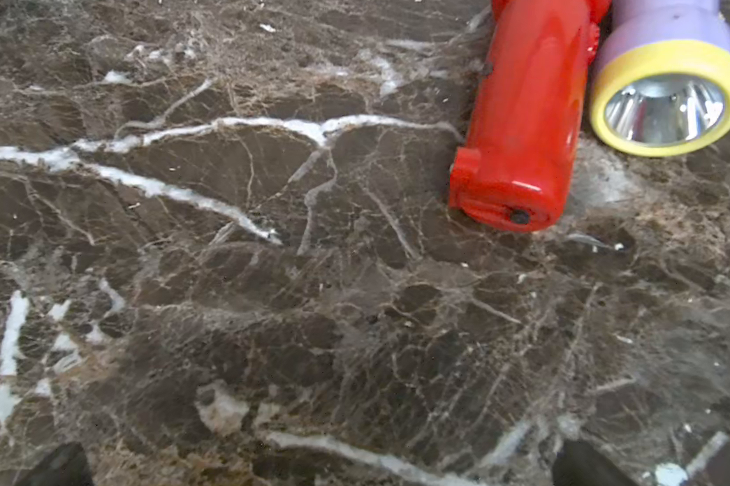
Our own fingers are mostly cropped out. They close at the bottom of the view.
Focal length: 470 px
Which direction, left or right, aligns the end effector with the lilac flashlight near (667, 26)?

right

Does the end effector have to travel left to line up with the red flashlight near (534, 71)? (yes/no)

No.

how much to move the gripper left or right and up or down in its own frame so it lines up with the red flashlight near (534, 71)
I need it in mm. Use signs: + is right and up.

[74, 53]

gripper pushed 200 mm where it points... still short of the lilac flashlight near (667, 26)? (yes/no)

No.

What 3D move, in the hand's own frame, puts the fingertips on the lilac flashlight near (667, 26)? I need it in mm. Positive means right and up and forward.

[118, 67, 107]

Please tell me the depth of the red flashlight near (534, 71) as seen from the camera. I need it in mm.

164

